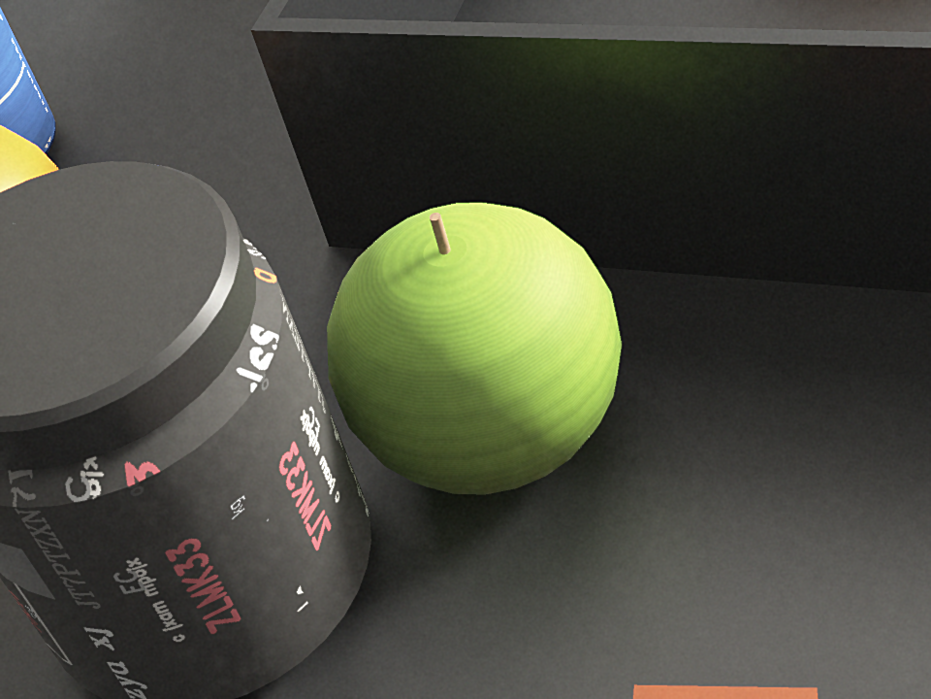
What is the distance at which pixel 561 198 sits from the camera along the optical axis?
1.361ft

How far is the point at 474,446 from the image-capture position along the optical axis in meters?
0.35

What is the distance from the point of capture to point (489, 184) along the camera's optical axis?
0.42 metres

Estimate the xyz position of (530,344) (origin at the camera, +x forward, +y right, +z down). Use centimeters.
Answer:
(34.3, 1.4, -0.1)

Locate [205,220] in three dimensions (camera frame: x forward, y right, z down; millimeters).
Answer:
(317, -51, -25)

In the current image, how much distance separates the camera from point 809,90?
365 mm

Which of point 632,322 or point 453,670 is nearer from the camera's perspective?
point 453,670

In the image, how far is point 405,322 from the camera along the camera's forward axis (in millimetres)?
346

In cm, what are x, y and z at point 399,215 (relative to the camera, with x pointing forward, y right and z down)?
(43.9, -1.8, -3.6)

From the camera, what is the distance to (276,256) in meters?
0.46

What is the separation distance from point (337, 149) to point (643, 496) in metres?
0.13

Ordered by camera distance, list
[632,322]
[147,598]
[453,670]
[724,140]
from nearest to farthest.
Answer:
1. [147,598]
2. [453,670]
3. [724,140]
4. [632,322]

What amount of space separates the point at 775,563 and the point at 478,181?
12.9 centimetres

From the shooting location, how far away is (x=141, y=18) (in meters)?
0.56

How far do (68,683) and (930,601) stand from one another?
0.634ft

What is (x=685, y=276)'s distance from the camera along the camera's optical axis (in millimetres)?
421

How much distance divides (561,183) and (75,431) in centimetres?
16.2

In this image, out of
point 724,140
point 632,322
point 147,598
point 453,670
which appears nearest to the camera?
point 147,598

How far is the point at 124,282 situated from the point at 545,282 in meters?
0.09

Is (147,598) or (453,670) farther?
(453,670)

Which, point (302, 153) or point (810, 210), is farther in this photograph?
point (302, 153)

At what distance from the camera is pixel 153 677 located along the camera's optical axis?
344 millimetres

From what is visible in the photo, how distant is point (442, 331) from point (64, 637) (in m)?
0.10
